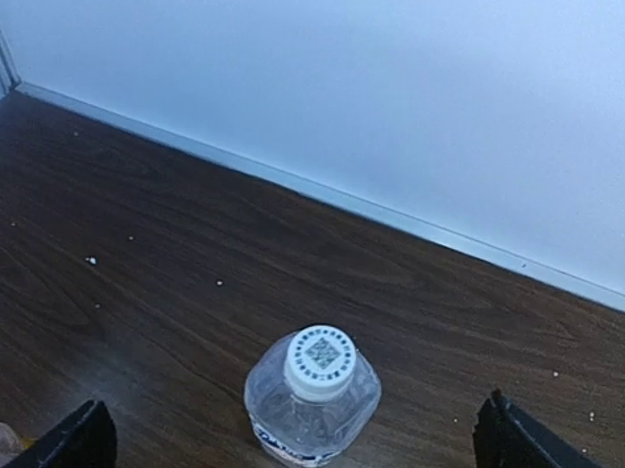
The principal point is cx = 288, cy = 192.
Operator: In centimeters, what are the coordinates of the bottle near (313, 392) in a camera-aligned frame (x right, y down, z forward) whose origin is the gripper's fingertip point?
Robot: (0.9, 3.0, 8.5)
